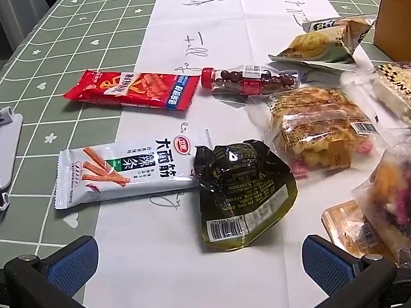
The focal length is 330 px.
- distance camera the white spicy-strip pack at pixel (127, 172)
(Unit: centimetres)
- Looks like 26.9 centimetres.
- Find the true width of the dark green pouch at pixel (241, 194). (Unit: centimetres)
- Looks like 6.8 centimetres.
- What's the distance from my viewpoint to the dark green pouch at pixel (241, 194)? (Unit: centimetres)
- It's about 24.3 centimetres away.
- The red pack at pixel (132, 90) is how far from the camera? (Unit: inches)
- Estimated at 13.4 inches.
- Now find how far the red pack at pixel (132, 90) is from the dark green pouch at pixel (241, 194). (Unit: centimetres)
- The distance is about 17.3 centimetres.
